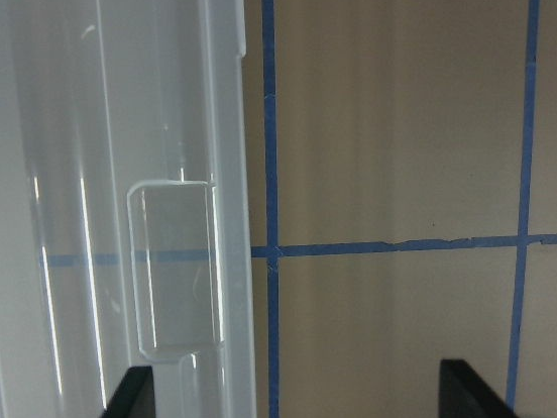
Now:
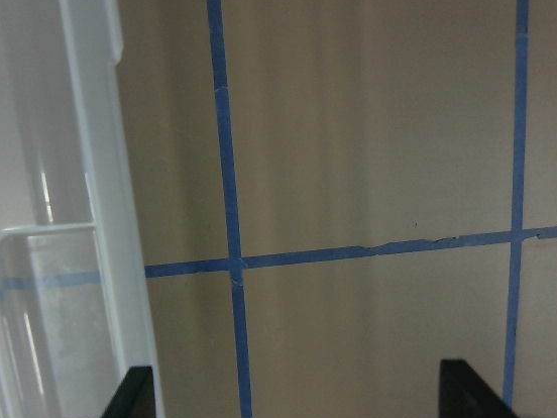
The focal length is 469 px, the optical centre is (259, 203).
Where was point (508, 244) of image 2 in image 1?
[514, 248]
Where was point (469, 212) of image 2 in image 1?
[481, 216]
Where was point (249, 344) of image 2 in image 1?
[280, 327]
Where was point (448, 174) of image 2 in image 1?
[463, 181]
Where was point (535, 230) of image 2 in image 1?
[539, 236]
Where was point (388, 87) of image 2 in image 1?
[414, 102]
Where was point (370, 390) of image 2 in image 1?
[387, 376]
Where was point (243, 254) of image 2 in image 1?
[280, 244]
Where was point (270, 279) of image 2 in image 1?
[302, 267]
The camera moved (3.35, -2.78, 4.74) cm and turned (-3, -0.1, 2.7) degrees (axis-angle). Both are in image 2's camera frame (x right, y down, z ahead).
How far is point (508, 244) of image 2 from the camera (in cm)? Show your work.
Match in image 1: (514, 248)
Lens distortion: small
Corrected for the turn = (514, 248) rotated by (3, 0.1, -2.7) degrees = (516, 211)
Parallax in y = 211 - 244 = -33 px
Pixels from centre = 211 - 203 = 8 px
Depth = (focal length * move down - pixels from centre * move ahead) / parallax = (469 * (-2.78) - 8 * 4.74) / (-33) = (-1303.82 - 37.92) / (-33) = -1341.74 / (-33) = 40.7 cm
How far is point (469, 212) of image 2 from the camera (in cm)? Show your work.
Match in image 1: (481, 216)
Lens distortion: small
Corrected for the turn = (481, 216) rotated by (3, 0.1, -2.7) degrees = (482, 181)
Parallax in y = 181 - 212 = -31 px
Pixels from centre = 181 - 203 = -22 px
Depth = (focal length * move down - pixels from centre * move ahead) / parallax = (469 * (-2.78) - (-22) * 4.74) / (-31) = (-1303.82 - (-104.28)) / (-31) = -1199.54 / (-31) = 38.7 cm
